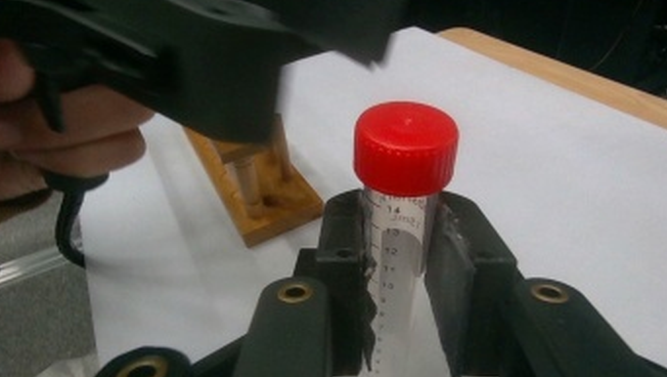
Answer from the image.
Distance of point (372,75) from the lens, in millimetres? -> 544
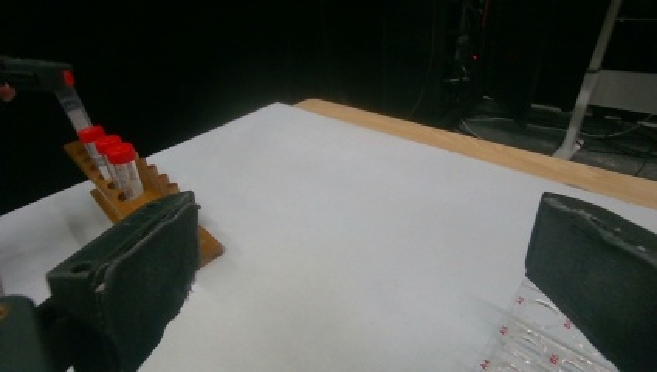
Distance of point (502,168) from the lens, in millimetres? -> 434
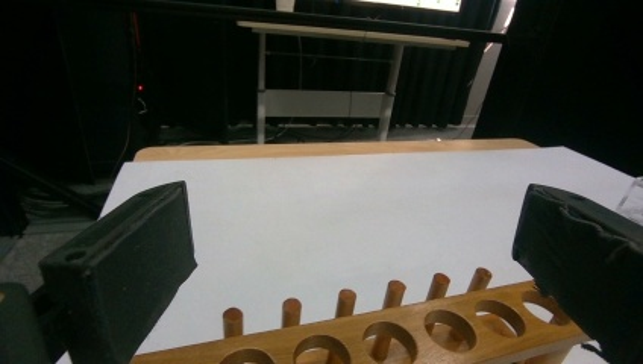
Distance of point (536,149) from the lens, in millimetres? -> 649
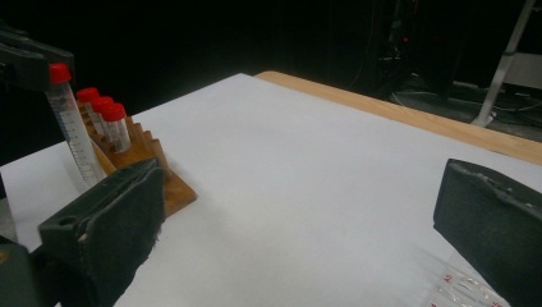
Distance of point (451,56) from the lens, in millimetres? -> 1479
